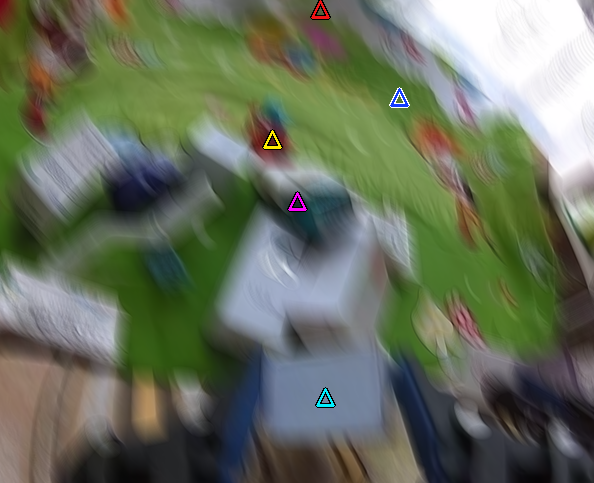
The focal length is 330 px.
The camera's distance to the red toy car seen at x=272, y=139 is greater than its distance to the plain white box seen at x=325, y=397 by 17.6 centimeters.
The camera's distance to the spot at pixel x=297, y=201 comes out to 21.4 centimeters.
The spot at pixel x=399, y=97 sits 52.6 centimeters from the camera.
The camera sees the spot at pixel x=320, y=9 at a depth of 46.7 centimeters.
